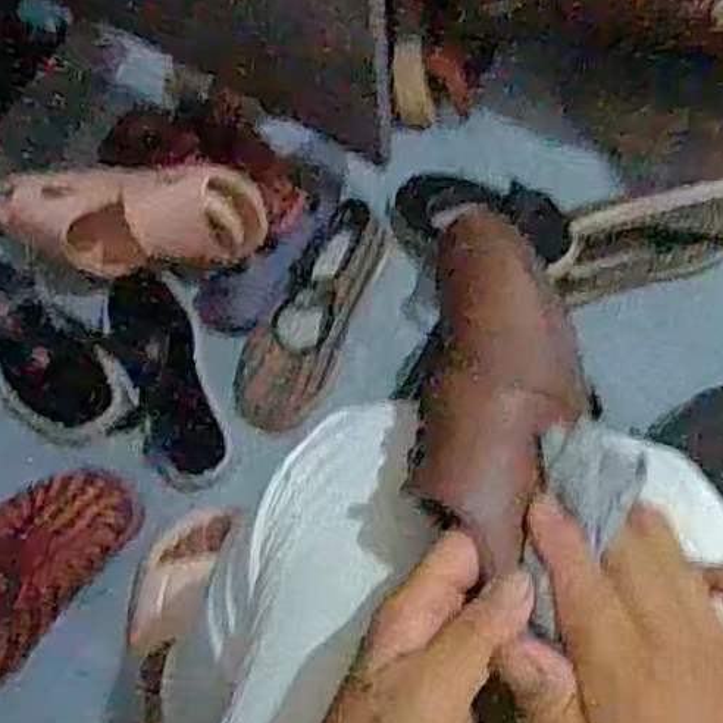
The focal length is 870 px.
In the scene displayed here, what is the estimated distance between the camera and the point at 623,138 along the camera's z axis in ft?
2.773

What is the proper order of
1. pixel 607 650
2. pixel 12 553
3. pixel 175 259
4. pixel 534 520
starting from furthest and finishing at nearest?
pixel 175 259
pixel 12 553
pixel 534 520
pixel 607 650

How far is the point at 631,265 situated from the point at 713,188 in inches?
4.28

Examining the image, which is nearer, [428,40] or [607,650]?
[607,650]

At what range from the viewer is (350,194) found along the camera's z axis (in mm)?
861

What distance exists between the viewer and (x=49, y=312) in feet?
2.858

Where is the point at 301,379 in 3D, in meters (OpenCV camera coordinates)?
(-0.054, 0.017, 0.820)

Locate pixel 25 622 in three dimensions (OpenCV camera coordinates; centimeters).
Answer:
(-27.1, 21.2, 73.8)

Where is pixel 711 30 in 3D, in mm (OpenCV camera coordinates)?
(310, -293, 738)

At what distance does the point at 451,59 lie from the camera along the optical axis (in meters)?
0.869

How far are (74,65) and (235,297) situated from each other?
0.267 meters

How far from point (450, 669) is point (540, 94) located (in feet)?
2.312

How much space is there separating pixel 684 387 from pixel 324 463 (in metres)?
0.541

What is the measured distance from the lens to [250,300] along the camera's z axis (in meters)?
0.839

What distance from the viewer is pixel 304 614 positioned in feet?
1.257

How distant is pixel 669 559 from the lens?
0.304m

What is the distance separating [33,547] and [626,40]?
68.9 cm

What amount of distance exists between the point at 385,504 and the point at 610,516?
0.106 metres

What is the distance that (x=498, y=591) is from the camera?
11.72 inches

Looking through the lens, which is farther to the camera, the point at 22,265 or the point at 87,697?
the point at 22,265

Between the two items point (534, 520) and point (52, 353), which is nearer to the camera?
point (534, 520)

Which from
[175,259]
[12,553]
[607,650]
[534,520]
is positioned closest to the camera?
[607,650]

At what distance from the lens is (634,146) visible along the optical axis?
2.773ft
